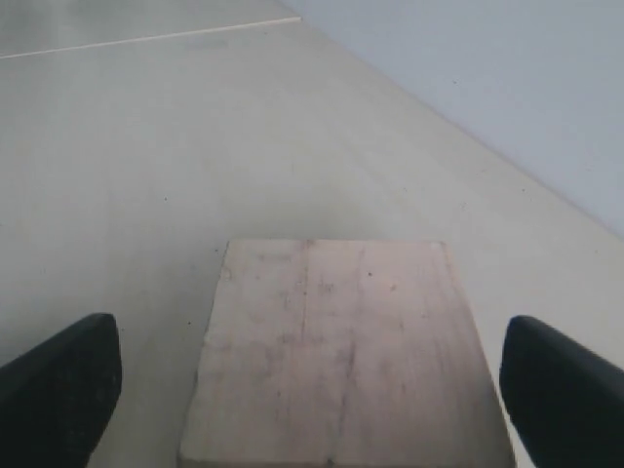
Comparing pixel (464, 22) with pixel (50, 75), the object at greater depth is pixel (50, 75).
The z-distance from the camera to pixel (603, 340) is 9 in.
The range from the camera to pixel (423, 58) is 16 in.
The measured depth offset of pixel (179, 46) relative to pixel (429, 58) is 6 in.
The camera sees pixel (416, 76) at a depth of 17 in.
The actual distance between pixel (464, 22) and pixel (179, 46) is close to 13 in.
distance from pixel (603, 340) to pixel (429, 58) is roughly 11 in
